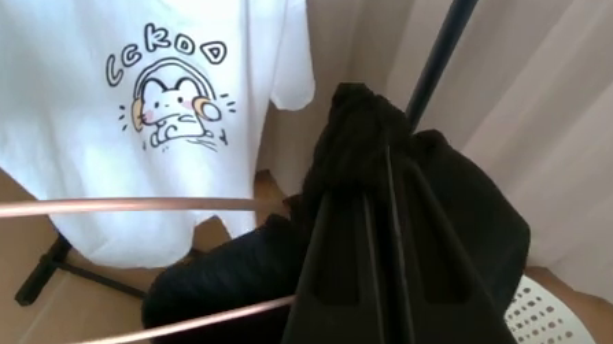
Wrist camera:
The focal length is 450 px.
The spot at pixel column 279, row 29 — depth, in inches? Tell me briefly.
It's about 23.9 inches away.
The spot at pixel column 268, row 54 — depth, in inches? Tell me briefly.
It's about 25.3 inches away.
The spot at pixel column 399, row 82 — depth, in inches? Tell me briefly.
It's about 36.5 inches away.
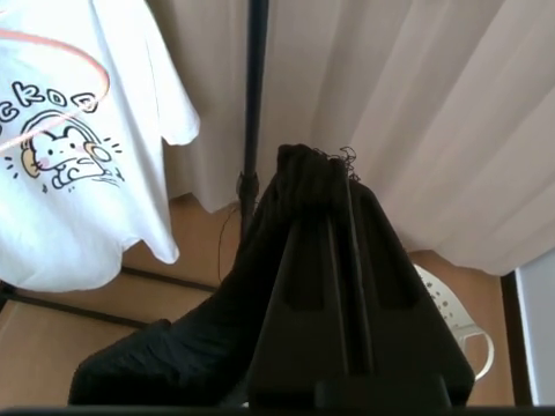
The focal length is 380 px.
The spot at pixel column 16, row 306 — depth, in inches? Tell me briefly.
It's about 48.0 inches away.
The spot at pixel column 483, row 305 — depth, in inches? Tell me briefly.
It's about 55.2 inches away.
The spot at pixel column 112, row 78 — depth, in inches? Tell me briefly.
It's about 21.8 inches away.
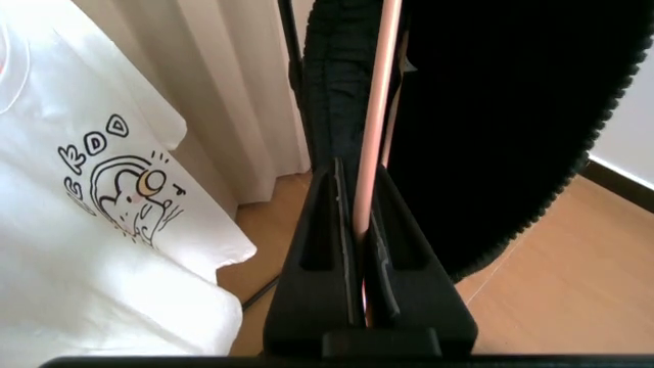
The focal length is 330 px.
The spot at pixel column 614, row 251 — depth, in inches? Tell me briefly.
It's about 45.3 inches away.
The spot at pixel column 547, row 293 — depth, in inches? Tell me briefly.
It's about 42.7 inches away.
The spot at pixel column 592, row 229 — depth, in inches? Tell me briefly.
It's about 47.5 inches away.
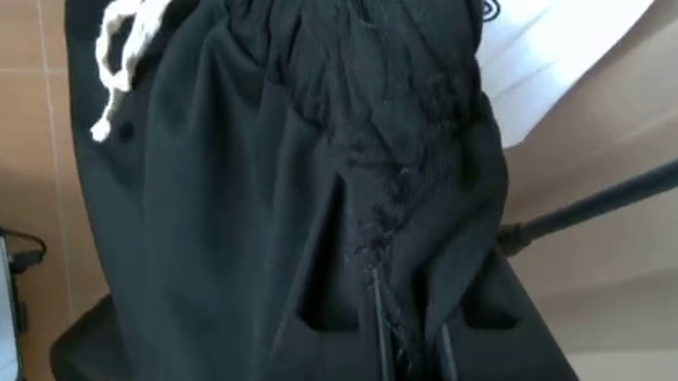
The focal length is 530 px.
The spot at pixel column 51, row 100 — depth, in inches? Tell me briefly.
It's about 47.0 inches away.
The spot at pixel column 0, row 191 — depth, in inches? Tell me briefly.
It's about 43.0 inches away.
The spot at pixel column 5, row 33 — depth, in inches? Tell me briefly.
It's about 47.2 inches away.
